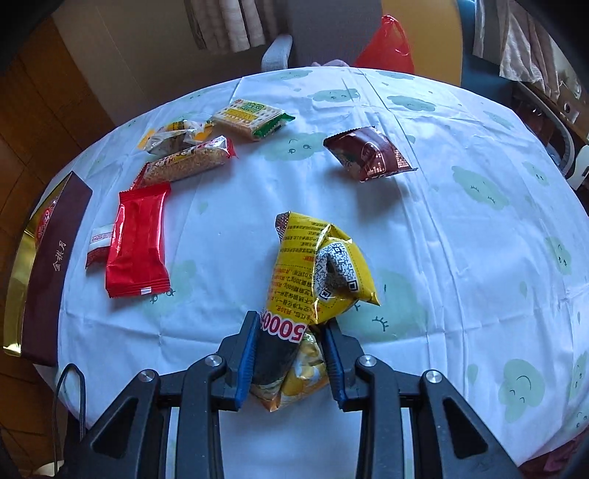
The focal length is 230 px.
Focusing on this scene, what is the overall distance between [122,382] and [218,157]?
0.702 feet

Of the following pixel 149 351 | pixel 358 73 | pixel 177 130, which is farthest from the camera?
pixel 358 73

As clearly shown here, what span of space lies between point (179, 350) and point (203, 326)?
0.025 metres

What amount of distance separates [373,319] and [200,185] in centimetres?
18.5

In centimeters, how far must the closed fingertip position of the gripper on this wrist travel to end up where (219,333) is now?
4.6

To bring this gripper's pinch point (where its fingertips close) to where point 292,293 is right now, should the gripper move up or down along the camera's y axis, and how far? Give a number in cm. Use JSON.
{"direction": "up", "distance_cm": 2.1}

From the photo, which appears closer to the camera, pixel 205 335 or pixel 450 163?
pixel 205 335

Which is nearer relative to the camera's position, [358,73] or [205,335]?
[205,335]

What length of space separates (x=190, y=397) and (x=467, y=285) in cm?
16.3

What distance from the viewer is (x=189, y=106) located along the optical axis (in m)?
0.298

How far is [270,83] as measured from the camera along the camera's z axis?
0.916ft

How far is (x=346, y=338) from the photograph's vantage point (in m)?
0.090

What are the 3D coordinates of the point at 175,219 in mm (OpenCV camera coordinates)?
(-102, -34, 182)

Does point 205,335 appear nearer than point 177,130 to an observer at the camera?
Yes

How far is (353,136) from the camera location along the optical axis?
15.5 centimetres

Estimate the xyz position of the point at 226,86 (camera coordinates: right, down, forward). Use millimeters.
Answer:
(-112, -305, 308)

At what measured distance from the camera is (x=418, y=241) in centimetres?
13.6

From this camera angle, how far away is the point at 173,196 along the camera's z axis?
19.7 cm

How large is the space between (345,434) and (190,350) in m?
0.107

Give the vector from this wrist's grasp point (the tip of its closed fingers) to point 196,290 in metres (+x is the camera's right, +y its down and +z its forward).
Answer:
(-0.066, -0.013, 0.017)

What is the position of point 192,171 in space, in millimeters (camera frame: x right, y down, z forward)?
(-96, -85, 199)

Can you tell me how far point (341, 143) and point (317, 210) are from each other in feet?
0.205

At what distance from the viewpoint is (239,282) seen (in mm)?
144

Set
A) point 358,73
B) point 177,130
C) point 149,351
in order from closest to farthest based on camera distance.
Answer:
1. point 149,351
2. point 177,130
3. point 358,73

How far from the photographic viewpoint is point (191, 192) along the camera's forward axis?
0.636 feet

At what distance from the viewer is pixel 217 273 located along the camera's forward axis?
150 millimetres

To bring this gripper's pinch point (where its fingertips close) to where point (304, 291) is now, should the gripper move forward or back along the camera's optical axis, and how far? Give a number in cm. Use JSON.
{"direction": "back", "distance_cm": 3.5}
